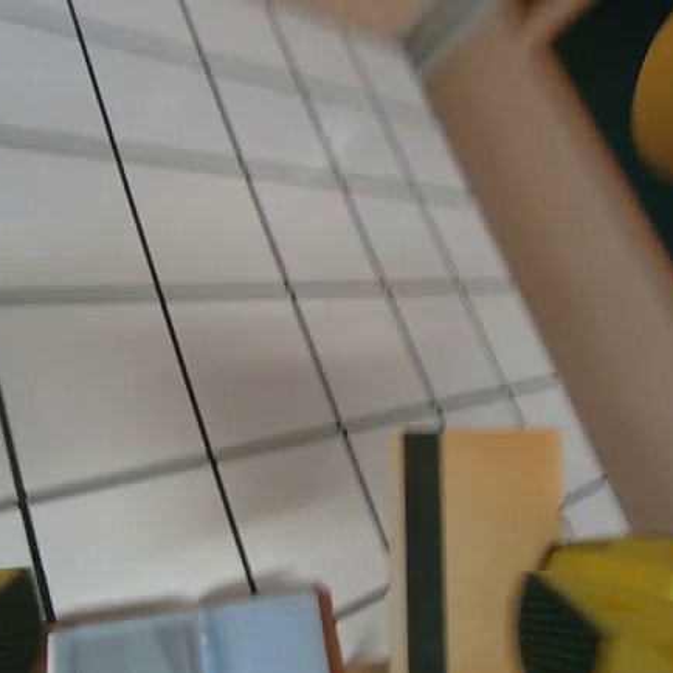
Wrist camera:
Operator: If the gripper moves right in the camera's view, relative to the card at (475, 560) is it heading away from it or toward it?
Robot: Toward it
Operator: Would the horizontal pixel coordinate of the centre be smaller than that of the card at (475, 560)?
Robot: Yes
